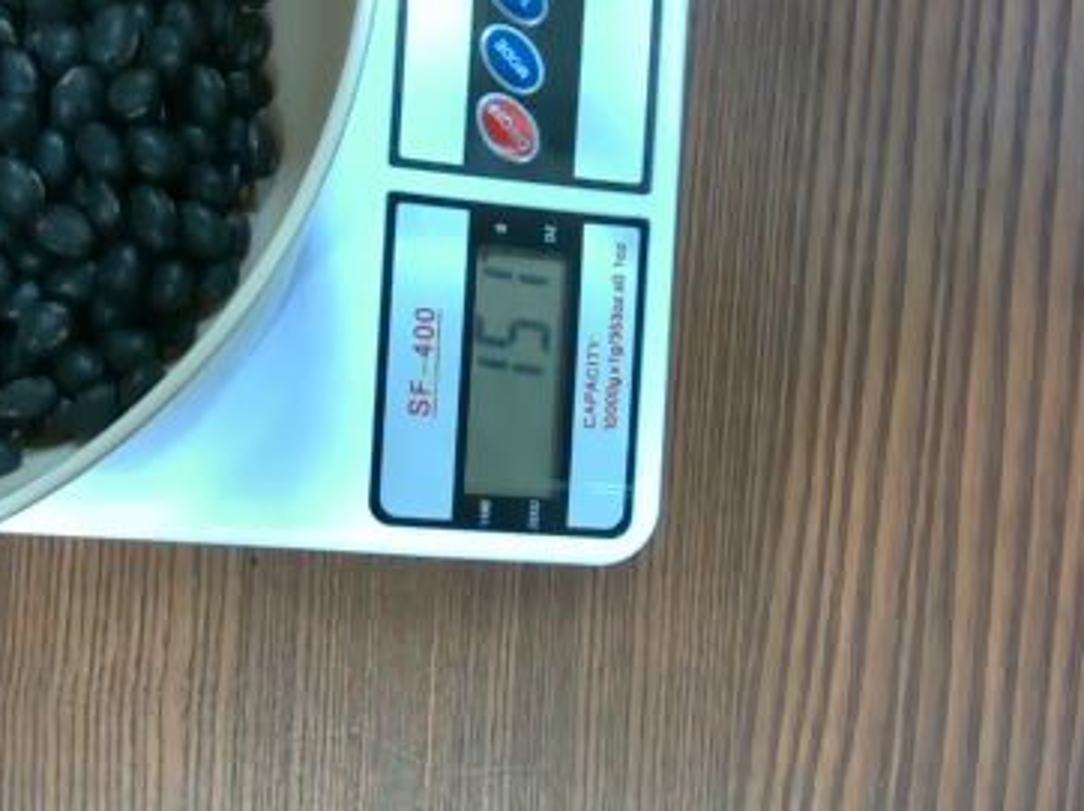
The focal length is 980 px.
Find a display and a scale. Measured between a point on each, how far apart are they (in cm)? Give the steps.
Display: at (516, 345), depth ≈ 20.2 cm
Scale: at (435, 417), depth ≈ 20.0 cm
Difference in the image plane ≈ 2.3 cm
Depth difference = 20.2 - 20.0 = 0.2 cm
Distance = sqrt(difference in the image plane^2 + depth difference^2) = sqrt(2.3^2 + 0.2^2) = 2.3 cm
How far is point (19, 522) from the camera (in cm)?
19.7
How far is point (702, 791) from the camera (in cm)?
22.4
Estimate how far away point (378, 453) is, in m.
0.198
